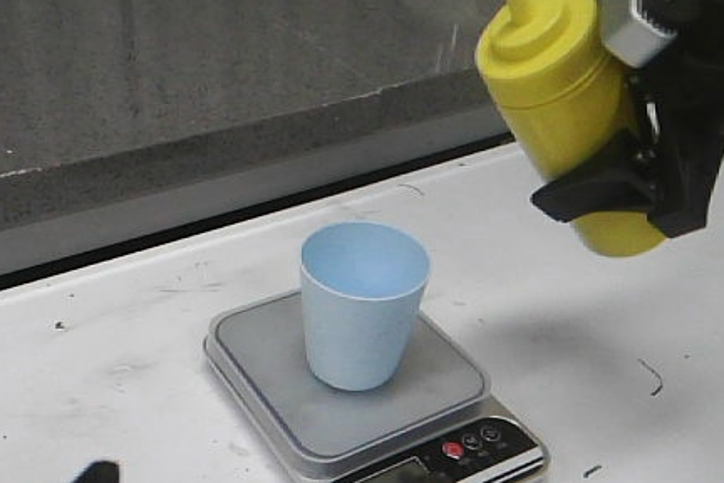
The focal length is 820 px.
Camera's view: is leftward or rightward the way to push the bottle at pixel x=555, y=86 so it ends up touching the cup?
Leftward.

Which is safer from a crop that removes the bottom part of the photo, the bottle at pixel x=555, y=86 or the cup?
The bottle.

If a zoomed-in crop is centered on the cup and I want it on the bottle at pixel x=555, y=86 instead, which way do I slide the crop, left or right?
Right.

